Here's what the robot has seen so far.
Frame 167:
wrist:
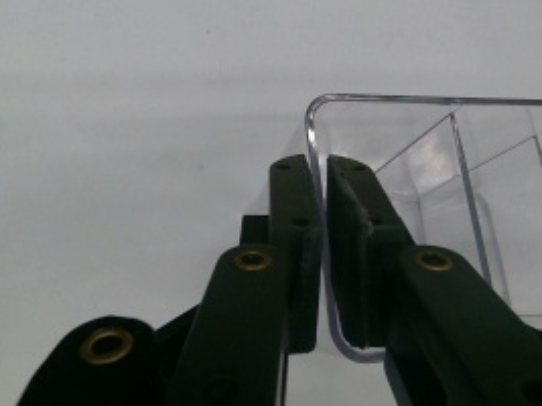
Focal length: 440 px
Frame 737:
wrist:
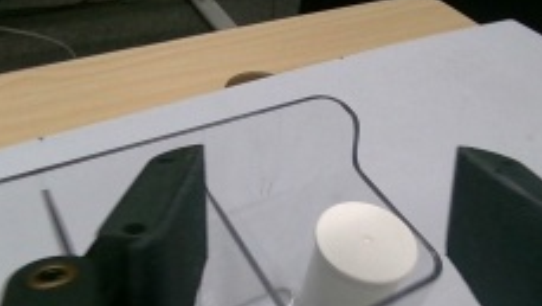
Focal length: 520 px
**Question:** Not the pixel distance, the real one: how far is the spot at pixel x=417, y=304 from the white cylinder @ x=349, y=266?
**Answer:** 2.2 centimetres

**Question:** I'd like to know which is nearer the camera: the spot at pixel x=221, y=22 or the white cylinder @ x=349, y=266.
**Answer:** the white cylinder @ x=349, y=266

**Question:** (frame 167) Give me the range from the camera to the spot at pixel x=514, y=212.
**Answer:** 22.4 centimetres

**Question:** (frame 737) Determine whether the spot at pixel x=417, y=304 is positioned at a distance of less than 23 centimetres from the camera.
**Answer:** yes

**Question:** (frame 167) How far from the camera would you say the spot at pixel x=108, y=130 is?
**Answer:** 20.2 centimetres

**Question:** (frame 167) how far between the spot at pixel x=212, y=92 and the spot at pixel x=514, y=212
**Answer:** 16.6 centimetres

